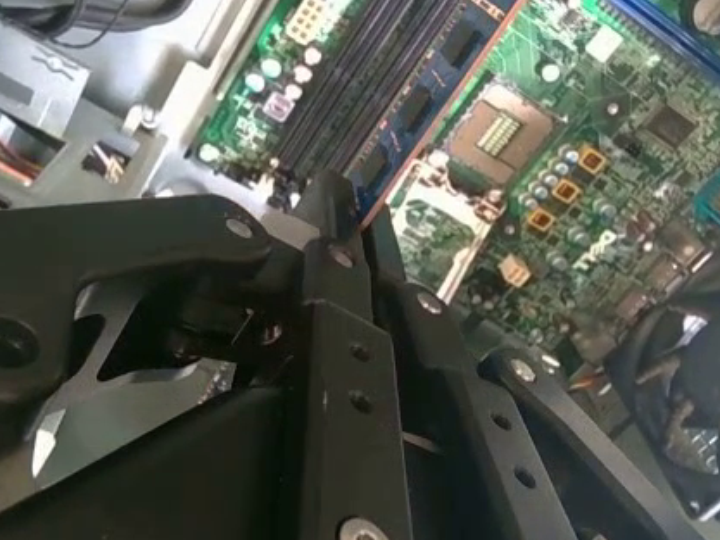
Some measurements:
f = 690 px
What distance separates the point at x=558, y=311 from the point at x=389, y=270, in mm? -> The distance is about 274 mm.
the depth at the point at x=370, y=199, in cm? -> Approximately 14.4 cm.
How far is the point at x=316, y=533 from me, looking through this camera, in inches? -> It's roughly 2.5 in from the lens.
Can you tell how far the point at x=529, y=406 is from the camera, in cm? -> 10.9 cm.
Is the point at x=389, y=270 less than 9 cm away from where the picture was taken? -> no
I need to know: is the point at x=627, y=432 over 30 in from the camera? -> no
